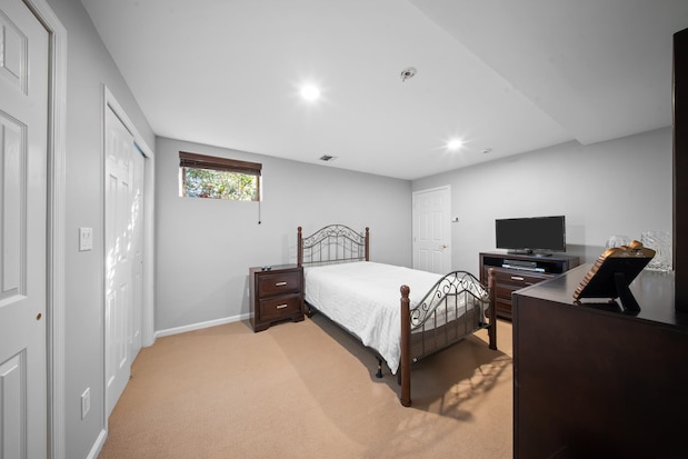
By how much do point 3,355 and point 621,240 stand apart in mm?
3328

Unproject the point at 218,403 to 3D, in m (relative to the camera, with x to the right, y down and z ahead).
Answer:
(-0.93, 1.28, 1.77)

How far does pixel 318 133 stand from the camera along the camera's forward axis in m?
2.79

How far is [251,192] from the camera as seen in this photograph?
3477 millimetres

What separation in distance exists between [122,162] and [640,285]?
3.20 meters

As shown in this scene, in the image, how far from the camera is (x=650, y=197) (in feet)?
8.67

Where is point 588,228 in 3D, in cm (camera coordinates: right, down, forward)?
(306, -2, 307)

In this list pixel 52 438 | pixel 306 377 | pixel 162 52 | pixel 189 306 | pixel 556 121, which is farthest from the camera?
pixel 189 306

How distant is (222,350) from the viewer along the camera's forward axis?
2529 mm

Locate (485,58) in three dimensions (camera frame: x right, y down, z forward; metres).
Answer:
(0.88, -1.07, 1.50)

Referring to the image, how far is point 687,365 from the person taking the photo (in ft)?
1.99

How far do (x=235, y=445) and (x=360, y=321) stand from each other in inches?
46.8

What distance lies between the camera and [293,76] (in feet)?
5.72

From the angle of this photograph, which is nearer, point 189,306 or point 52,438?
point 52,438

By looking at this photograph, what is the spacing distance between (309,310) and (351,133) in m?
2.46

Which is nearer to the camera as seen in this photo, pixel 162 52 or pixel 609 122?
pixel 162 52

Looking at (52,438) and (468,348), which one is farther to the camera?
(468,348)

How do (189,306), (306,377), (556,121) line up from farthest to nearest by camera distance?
1. (189,306)
2. (556,121)
3. (306,377)

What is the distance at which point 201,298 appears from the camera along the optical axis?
3.07 meters

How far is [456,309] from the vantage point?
219cm

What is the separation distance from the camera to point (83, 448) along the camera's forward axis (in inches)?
48.7

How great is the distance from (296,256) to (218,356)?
1.69 meters

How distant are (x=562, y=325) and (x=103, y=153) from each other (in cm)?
235
